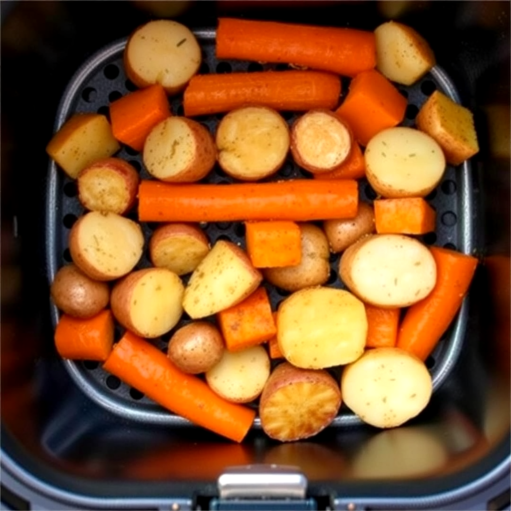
max dimension of the carrot stick located at (249, 200): 0.107 meters.
the red-skinned potato located at (108, 186) - width: 0.030 meters.
real distance the halved potato located at (388, 270) to the red-skinned potato located at (108, 186): 0.143 meters.
width (the carrot stick located at (249, 200)): 0.017 meters.
camera-to-red-skinned potato located at (108, 186) distance: 0.671 meters.
grip width for the halved potato located at (388, 270): 0.035 meters.
the perforated metal tray located at (67, 210) - width: 0.214 meters.
